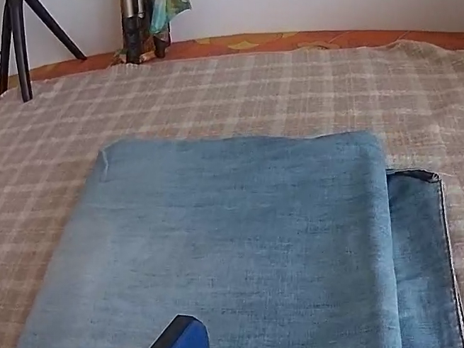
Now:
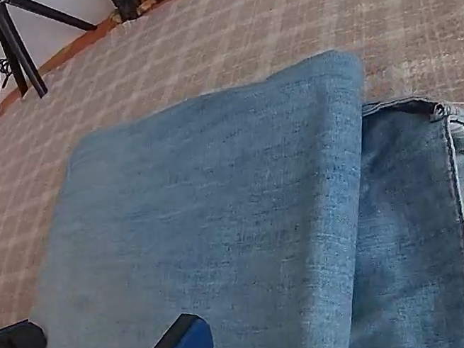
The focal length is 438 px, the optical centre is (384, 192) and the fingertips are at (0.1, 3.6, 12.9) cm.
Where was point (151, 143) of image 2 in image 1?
[210, 159]
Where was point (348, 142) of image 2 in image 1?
[383, 184]
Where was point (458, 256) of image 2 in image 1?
[444, 258]
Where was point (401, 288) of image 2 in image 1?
[404, 276]
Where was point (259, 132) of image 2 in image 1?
[316, 168]
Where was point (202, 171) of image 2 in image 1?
[267, 185]
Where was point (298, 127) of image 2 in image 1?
[347, 170]
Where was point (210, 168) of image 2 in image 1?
[274, 184]
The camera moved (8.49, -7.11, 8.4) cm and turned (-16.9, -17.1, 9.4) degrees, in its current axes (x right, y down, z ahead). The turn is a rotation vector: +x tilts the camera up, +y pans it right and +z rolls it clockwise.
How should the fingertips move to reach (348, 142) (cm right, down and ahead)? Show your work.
Match in image 1: (383, 184)
Lens distortion: small
With the camera's turn undone = (383, 184) rotated by (16.9, 17.1, -9.4) degrees = (509, 35)
Shift in x = 509 − 348 = 161 px
Pixels from centre = 509 − 384 = 125 px
Depth = (focal length × move right − pixels from centre × move ahead) / shift = (438 × 8.49 − 125 × 8.4) / 161 = (3718.62 − 1050) / 161 = 2668.62 / 161 = 16.6 cm
Right of the camera = (x − centre x) × depth / focal length = (348 − 384) × 16.6 / 438 = -1.4 cm
Down from the camera = (y − centre y) × depth / focal length = (142 − 192) × 16.6 / 438 = -1.9 cm
From the fingertips = (right, down, depth) − fingertips = (-1.4, -1.9, 16.6) − (0.1, 3.6, 12.9) = (-1.5, -5.5, 3.7) cm
Would the fingertips close on that exact spot? no
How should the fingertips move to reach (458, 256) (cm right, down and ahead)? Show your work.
Match in image 1: (444, 258)
Lens distortion: small
With the camera's turn undone = (444, 258) rotated by (16.9, 17.1, -9.4) degrees = (588, 104)
Shift in y = 104 − 256 = -152 px
Pixels from centre = 104 − 192 = -88 px
Depth = (focal length × move down − pixels from centre × move ahead) / shift = (438 × (-7.11) − (-88) × 8.4) / (-152) = (-3114.18 − (-739.2)) / (-152) = -2374.98 / (-152) = 15.6 cm
Right of the camera = (x − centre x) × depth / focal length = (458 − 384) × 15.6 / 438 = 2.6 cm
Down from the camera = (y − centre y) × depth / focal length = (256 − 192) × 15.6 / 438 = 2.3 cm
From the fingertips = (right, down, depth) − fingertips = (2.6, 2.3, 15.6) − (0.1, 3.6, 12.9) = (2.5, -1.3, 2.7) cm
Would the fingertips close on that exact spot? no
